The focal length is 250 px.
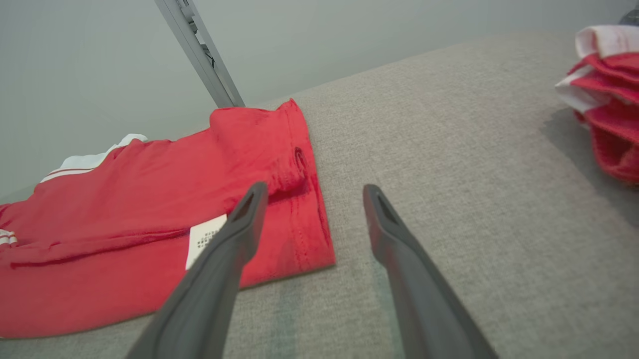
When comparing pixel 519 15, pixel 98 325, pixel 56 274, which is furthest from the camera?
pixel 519 15

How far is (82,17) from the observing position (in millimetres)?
483

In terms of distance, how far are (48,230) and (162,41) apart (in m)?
0.481

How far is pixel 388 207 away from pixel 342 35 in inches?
22.52

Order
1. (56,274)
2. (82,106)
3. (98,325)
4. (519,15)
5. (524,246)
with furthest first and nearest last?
1. (82,106)
2. (519,15)
3. (56,274)
4. (98,325)
5. (524,246)

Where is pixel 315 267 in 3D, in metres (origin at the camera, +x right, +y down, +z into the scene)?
(-0.002, 0.048, 0.127)

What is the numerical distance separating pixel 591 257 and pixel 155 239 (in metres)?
0.238

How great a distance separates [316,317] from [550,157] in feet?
0.532

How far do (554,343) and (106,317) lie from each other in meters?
0.219

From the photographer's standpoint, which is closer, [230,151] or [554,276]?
[554,276]

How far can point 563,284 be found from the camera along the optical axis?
98 millimetres

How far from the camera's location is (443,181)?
149 millimetres

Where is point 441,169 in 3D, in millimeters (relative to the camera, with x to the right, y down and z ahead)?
(78, -4, 156)

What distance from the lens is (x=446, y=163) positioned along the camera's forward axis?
0.159m

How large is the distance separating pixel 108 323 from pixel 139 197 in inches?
4.19

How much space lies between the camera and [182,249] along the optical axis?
0.511ft

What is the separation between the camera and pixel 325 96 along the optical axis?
11.48 inches

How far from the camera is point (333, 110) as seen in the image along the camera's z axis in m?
0.252

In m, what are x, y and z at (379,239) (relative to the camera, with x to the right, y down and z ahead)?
(0.021, 0.022, 0.084)

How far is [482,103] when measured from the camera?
0.196 metres

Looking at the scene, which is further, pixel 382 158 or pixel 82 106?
pixel 82 106

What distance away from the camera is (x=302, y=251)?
0.128 m

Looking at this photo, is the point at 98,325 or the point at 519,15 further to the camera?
the point at 519,15
